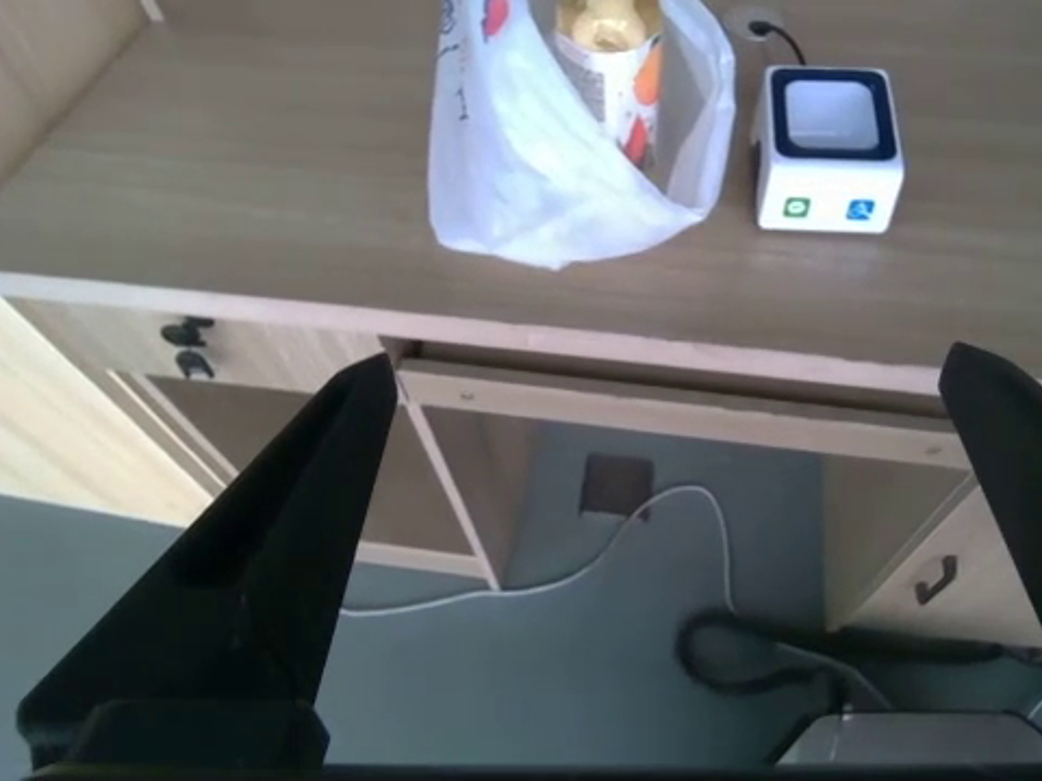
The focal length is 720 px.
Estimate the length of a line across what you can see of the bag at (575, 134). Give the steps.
Actual size ≈ 20.8 cm
Endpoints: (430, 134), (730, 134)
Apparent size = 730 - 430 = 300 px
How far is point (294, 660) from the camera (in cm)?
9.3
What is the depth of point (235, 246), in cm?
53.4
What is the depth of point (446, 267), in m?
0.519
